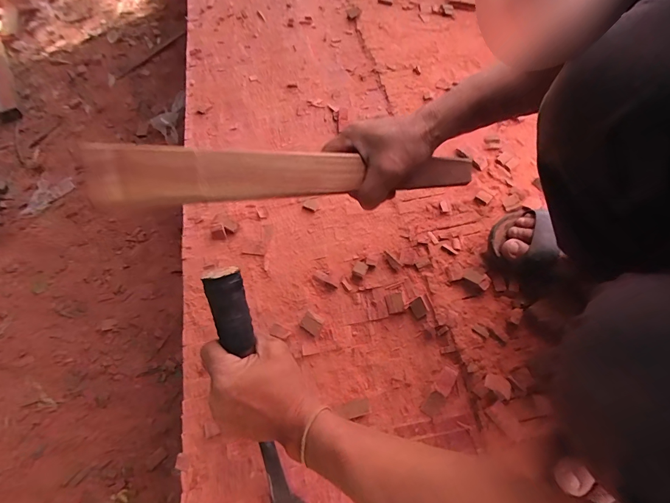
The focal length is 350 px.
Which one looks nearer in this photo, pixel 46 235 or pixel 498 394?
pixel 498 394

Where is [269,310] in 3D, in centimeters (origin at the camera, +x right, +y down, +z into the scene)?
(-9.7, 8.7, 51.8)

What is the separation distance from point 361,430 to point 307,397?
5.6 cm

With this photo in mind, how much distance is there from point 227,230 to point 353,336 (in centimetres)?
26.2

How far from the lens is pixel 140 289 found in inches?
60.31

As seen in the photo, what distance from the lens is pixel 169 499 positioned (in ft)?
3.92

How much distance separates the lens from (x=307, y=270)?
0.55m

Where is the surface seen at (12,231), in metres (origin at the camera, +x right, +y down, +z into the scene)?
(-1.557, -0.098, 1.688)

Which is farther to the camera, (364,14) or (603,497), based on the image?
(364,14)

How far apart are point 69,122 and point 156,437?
1833mm

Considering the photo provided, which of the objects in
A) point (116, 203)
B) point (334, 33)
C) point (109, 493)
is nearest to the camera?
point (116, 203)

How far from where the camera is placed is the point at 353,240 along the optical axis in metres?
0.56

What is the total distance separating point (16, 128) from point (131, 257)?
1227mm

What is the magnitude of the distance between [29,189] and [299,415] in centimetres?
216.4

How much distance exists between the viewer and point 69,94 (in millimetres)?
2111

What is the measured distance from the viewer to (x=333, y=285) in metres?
0.53

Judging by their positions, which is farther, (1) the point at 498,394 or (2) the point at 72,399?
(2) the point at 72,399

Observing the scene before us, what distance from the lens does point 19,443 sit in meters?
1.28

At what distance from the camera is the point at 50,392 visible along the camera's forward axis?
1.35 m

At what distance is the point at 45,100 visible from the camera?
7.018ft

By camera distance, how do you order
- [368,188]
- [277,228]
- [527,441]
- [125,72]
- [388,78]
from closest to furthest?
[368,188] → [527,441] → [277,228] → [388,78] → [125,72]

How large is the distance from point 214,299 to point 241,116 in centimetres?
47.4

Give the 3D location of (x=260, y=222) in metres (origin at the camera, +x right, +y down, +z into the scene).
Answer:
(-0.124, -0.048, 0.581)
